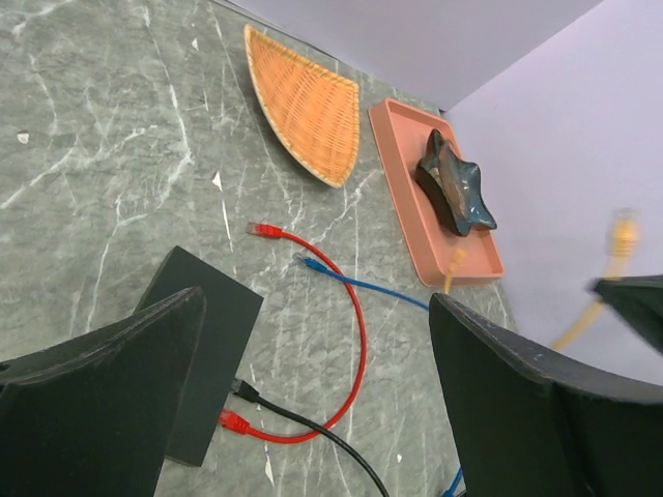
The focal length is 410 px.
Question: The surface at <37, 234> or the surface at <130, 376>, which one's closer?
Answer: surface at <130, 376>

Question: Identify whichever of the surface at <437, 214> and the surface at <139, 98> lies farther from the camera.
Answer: surface at <437, 214>

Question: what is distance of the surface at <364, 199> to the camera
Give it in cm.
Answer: 61.9

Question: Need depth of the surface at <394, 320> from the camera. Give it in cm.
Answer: 56.2

